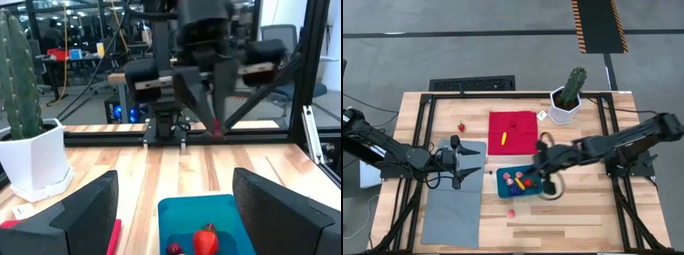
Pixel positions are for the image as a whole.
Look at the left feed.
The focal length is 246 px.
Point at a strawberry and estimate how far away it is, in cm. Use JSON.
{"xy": [204, 242], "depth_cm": 35.2}
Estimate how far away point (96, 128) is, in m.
0.87
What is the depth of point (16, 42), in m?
0.44
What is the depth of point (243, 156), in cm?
64.0
